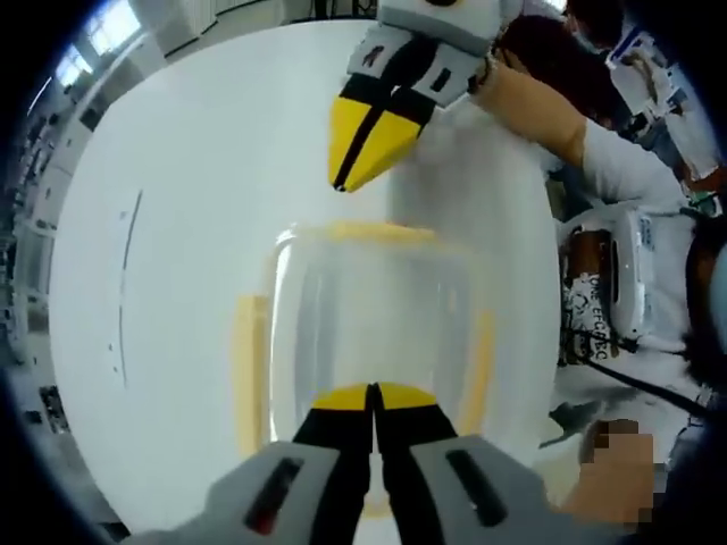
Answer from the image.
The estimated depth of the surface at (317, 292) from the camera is 8.3 in.
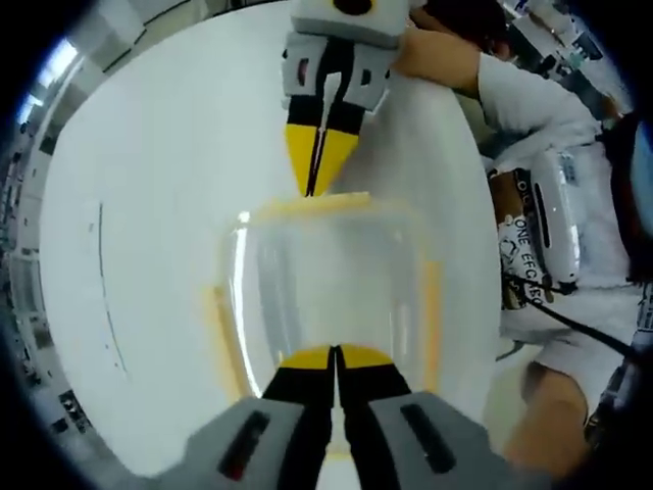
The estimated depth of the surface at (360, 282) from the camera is 8.1 in.
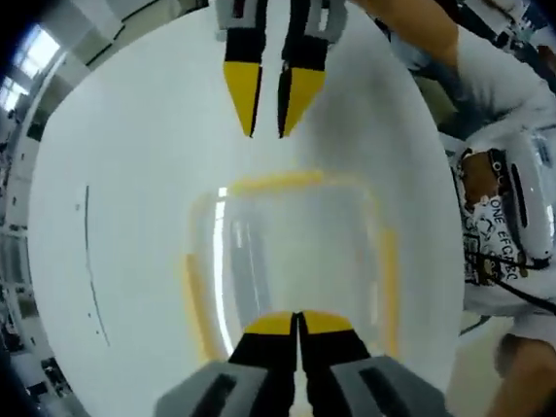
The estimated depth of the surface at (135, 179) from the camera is 9.4 in.
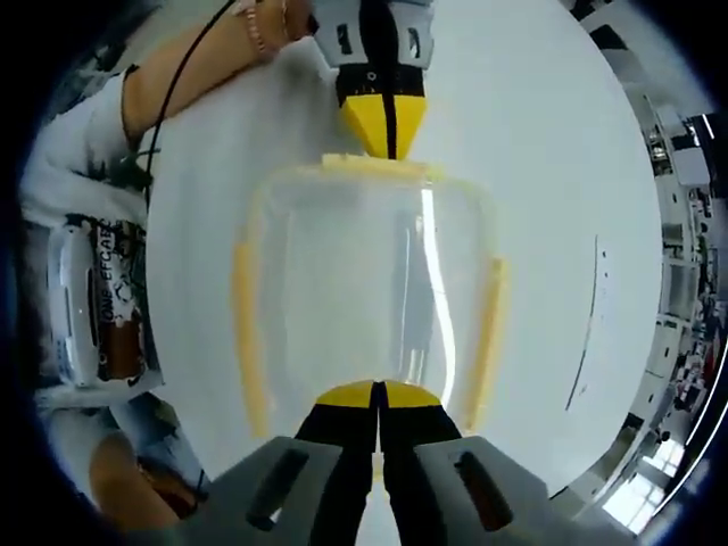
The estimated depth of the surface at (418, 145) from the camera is 7.8 in.
